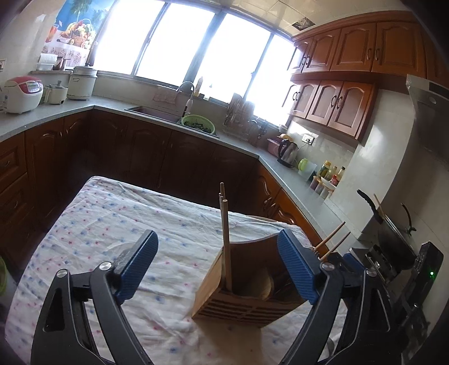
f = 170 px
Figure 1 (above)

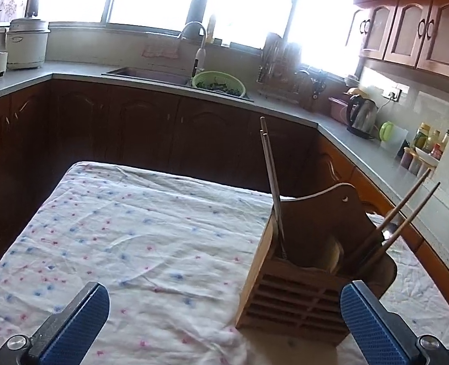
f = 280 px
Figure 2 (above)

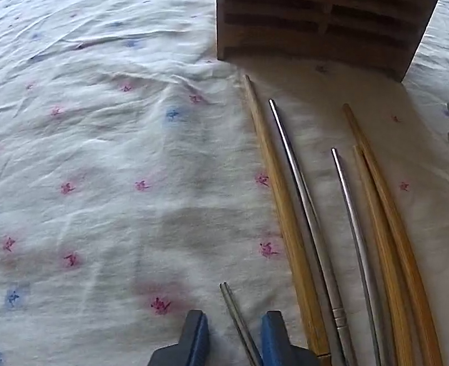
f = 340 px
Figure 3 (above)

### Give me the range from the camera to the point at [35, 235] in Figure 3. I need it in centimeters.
Approx. 13.9 centimeters.

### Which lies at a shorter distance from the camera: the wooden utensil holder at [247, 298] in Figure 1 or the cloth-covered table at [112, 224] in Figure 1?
The wooden utensil holder.

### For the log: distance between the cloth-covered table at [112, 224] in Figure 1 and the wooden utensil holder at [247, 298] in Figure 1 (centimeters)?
Approx. 31.2 centimeters.

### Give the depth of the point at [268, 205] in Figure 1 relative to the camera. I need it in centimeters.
Approx. 106.3 centimeters.

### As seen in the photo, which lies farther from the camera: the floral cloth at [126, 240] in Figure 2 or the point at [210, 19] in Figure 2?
The point at [210, 19] in Figure 2.

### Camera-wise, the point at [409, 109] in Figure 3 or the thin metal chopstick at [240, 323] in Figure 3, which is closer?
The thin metal chopstick at [240, 323] in Figure 3.

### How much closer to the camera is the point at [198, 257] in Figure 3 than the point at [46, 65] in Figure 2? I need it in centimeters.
125.1 centimeters.

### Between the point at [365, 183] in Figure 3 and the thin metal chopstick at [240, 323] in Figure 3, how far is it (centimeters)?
Approx. 9.3 centimeters.

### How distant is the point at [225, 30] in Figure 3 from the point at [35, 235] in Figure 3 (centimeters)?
Approx. 16.7 centimeters.

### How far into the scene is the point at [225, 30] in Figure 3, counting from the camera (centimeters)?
Approx. 21.1 centimeters.

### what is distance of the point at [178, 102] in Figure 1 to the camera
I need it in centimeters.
Approx. 158.8 centimeters.

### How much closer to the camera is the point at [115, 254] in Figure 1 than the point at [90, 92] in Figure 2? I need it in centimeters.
99.6 centimeters.

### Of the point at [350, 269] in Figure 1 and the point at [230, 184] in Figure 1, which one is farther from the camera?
The point at [230, 184] in Figure 1.

